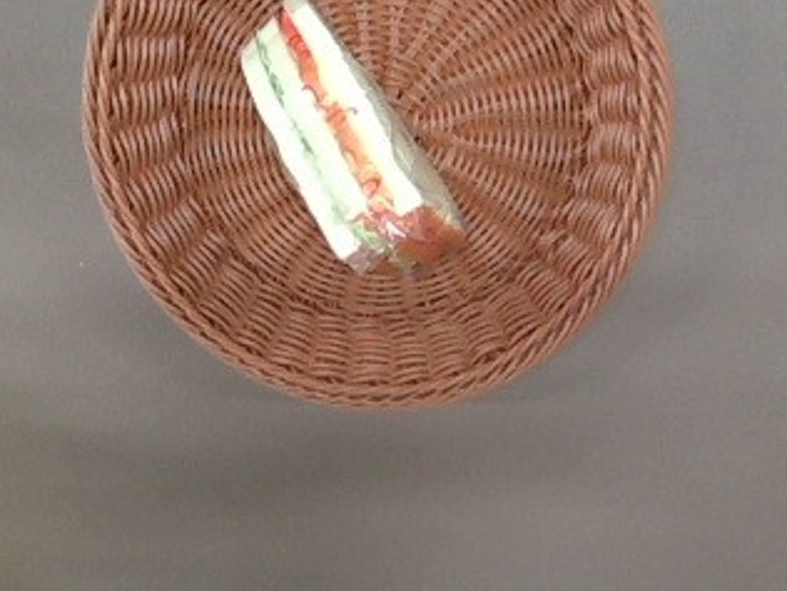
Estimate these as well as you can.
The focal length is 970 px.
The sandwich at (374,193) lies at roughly 42.8 cm from the camera.
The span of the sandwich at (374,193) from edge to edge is 5.8 cm.
